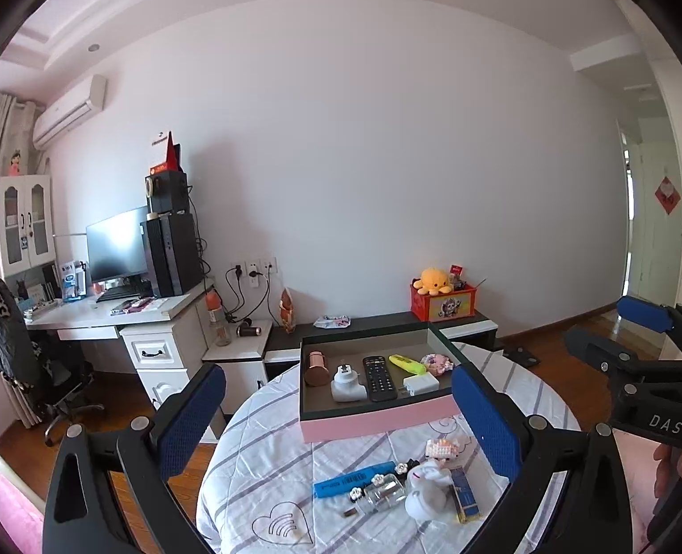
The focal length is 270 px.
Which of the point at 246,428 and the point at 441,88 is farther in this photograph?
the point at 441,88

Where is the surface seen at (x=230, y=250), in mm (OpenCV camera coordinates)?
(-595, -144, 1388)

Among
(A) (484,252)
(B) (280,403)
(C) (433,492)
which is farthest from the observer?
(A) (484,252)

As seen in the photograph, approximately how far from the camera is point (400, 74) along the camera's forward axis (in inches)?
49.60

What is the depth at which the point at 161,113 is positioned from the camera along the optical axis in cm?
115.7

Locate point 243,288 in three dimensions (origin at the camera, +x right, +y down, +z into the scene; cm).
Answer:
(-53.3, 6.3, 142.7)

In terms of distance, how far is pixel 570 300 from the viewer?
1741 millimetres

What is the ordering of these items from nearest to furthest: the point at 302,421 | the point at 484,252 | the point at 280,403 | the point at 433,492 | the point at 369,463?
the point at 433,492
the point at 369,463
the point at 302,421
the point at 280,403
the point at 484,252

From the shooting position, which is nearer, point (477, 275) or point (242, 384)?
point (242, 384)

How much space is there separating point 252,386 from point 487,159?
6.033 feet

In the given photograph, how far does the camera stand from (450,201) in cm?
145.5

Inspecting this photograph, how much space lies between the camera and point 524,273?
1616 mm

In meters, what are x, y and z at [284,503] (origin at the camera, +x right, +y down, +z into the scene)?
(-0.064, 0.261, 0.230)

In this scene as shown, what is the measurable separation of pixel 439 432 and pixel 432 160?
1.44 metres

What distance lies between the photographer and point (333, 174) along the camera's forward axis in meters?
1.36

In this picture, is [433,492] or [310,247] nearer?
[433,492]

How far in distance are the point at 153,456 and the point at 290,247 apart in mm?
1402

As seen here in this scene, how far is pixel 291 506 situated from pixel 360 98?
164.3 cm

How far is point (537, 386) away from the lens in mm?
365

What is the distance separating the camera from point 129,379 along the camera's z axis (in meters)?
1.48

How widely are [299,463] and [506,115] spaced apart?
2082 millimetres

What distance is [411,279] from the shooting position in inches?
60.17

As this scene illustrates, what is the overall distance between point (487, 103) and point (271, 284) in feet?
5.88
